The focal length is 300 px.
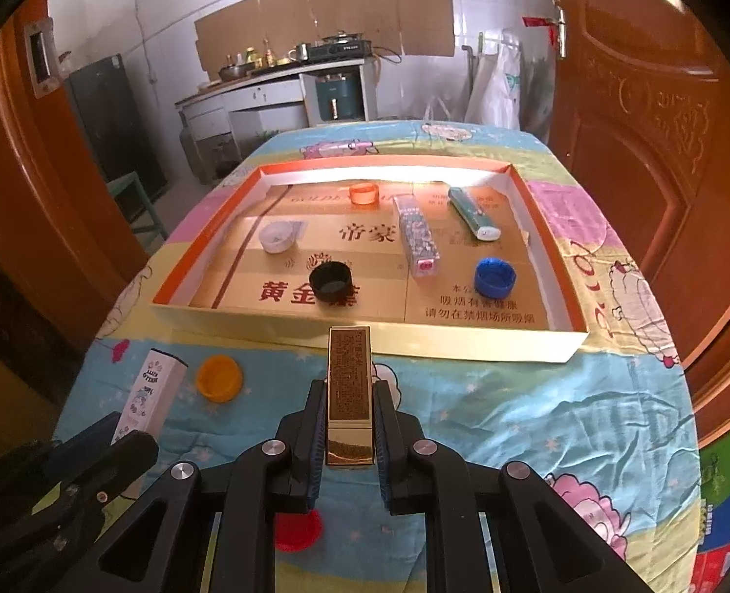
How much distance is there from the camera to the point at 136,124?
5.592 feet

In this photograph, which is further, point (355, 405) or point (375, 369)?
point (375, 369)

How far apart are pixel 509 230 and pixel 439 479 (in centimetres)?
23.9

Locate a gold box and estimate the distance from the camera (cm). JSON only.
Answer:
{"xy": [349, 391], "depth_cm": 11.1}

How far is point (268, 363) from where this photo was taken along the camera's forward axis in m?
0.183

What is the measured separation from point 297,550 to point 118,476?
0.088 m

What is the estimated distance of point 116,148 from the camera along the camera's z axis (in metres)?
1.579

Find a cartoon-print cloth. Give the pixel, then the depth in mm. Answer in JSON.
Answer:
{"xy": [553, 416], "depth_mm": 139}

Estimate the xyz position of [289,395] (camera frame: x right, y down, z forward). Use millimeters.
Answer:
(-45, 58, 167)

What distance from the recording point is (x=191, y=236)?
0.991 ft

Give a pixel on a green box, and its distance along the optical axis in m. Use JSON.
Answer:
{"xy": [473, 214], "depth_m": 0.243}

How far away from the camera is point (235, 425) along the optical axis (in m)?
0.156

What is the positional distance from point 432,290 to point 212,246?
8.04 inches

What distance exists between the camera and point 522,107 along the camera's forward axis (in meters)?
1.160

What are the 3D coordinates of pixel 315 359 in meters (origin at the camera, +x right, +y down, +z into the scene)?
(-0.031, 0.039, 0.182)

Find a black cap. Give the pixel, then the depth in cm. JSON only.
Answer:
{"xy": [330, 283], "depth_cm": 21.8}

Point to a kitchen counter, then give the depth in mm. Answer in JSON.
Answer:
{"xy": [270, 83], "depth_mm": 1276}

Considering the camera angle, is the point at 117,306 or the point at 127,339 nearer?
the point at 127,339

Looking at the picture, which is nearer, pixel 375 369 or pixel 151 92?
pixel 375 369

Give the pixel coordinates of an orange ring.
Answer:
(364,195)

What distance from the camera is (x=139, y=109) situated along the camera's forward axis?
1.693m

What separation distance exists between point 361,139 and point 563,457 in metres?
0.494

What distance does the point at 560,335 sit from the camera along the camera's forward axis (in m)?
0.141
